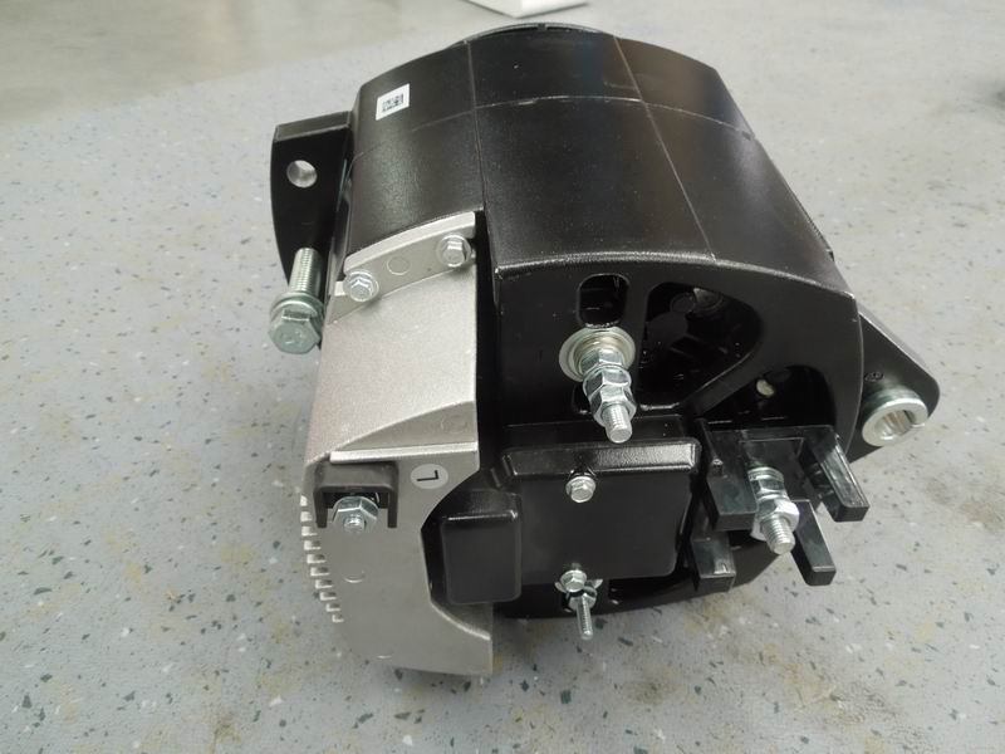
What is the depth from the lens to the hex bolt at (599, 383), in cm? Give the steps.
Edges: (610, 326), (613, 443)
Actual size across the line of sight ≈ 3.8 cm
Size in pixels = √((613 - 610)² + (443 - 326)²) = 117 px
Focal length ≈ 730 px
Distance from the camera = focal length · actual size / size in pixels = 730 · 3.8 / 117 = 23.7 cm
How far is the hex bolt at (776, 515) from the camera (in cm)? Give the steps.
Edges: (772, 467), (777, 555)
Actual size across the line of sight ≈ 3.1 cm
Size in pixels = √((777 - 772)² + (555 - 467)²) = 88 px
Distance from the camera = focal length · actual size / size in pixels = 730 · 3.1 / 88 = 25.7 cm
